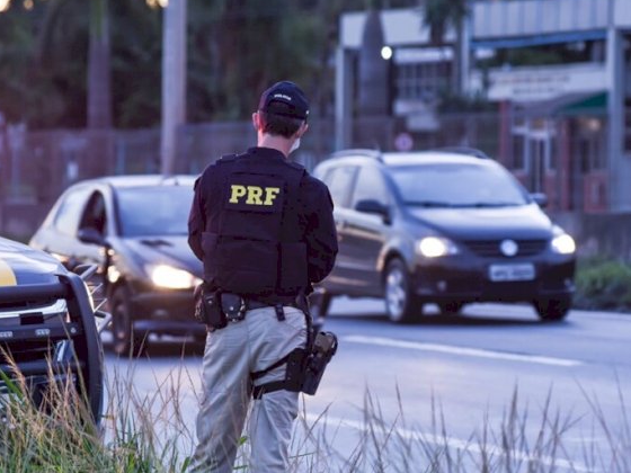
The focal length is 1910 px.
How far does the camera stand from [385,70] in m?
46.1

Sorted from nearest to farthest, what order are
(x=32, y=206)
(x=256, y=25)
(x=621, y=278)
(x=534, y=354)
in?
(x=534, y=354)
(x=621, y=278)
(x=32, y=206)
(x=256, y=25)

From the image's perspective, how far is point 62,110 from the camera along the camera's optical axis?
247ft

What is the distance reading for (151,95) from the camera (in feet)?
243

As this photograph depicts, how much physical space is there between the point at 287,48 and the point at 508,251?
175ft

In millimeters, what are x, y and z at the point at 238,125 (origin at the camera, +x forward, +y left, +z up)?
(33760, 1365, 1963)

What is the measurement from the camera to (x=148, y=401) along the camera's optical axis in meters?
7.25

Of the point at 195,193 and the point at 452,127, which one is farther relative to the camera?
the point at 452,127

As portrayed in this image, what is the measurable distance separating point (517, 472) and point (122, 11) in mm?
44681

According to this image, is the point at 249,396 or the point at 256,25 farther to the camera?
the point at 256,25

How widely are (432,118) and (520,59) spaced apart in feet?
121

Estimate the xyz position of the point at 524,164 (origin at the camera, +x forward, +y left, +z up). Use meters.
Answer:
(28.30, -3.09, 1.06)

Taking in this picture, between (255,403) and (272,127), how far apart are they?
100 centimetres

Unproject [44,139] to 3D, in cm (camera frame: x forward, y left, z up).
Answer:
(4144, 589, 212)

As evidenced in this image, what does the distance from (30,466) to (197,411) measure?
89 cm

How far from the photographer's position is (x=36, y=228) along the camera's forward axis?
38.6m

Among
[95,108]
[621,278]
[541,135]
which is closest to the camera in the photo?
[621,278]

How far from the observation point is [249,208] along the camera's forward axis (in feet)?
22.4

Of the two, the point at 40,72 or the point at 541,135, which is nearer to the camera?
the point at 541,135

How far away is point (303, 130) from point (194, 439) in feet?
4.05

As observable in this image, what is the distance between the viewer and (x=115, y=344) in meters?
16.3

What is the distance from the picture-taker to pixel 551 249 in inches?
736

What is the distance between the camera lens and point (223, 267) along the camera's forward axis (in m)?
6.84
